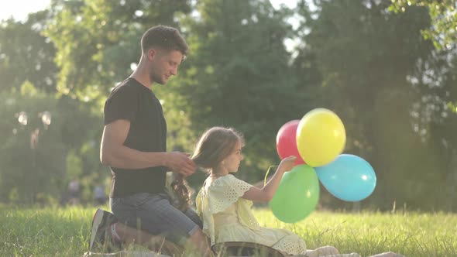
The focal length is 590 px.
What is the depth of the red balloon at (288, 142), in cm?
496.9
